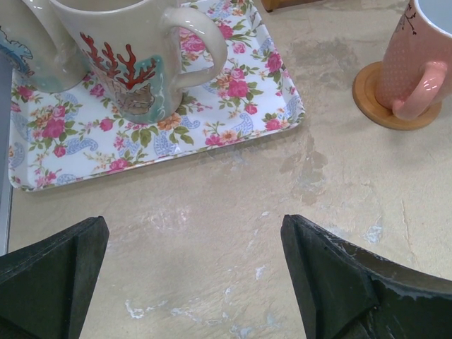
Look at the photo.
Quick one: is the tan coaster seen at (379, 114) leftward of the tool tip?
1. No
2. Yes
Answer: 1
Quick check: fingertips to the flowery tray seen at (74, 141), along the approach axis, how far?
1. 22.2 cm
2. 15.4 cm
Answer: 2
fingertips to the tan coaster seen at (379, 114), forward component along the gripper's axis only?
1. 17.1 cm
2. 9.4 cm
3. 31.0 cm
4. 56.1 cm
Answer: 1
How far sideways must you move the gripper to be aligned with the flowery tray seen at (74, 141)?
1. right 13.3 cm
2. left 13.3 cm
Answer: 2
